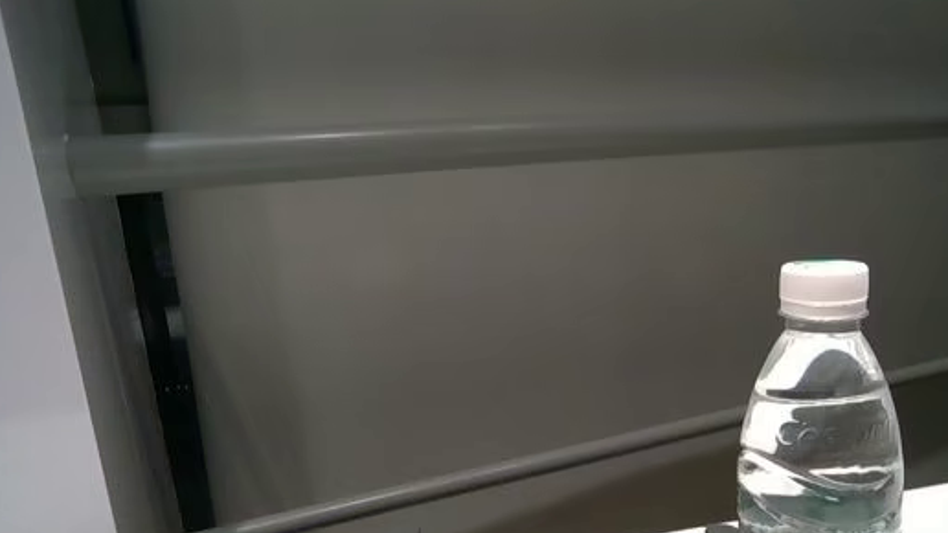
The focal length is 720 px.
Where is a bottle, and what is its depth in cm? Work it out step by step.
Position in the image: (818, 442)
Endpoints: (740, 511), (899, 520)
Size in pixels = √((899 − 740)² + (520 − 511)²) = 159 px
Physical size ≈ 5.7 cm
Distance = focal length × physical size / size in pixels = 720 × 5.7 / 159 = 25.8 cm
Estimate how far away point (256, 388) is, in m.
0.835
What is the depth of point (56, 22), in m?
0.579
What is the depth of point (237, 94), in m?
0.765
